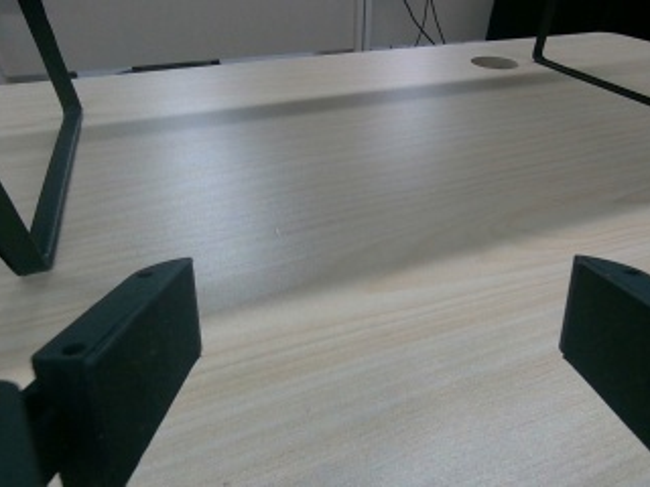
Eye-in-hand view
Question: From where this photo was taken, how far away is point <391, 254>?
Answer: Approximately 254 mm

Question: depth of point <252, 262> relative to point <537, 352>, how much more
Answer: Approximately 53 mm

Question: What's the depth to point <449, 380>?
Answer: Approximately 185 mm

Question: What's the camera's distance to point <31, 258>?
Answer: Approximately 241 mm

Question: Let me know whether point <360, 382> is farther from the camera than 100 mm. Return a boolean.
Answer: True

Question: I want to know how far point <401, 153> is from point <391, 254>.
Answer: Approximately 136 mm

